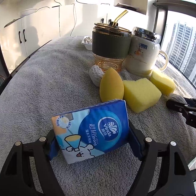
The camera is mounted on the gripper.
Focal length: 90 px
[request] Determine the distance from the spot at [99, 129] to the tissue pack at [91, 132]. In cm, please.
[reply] Around 0.8 cm.
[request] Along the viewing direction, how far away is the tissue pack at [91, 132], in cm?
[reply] Around 7.4 cm.
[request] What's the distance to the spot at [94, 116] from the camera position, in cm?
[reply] Around 7.8 cm.
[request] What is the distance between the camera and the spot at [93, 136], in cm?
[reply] Around 7.4 cm.
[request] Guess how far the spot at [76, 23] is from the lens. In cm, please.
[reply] Around 55.2 cm.
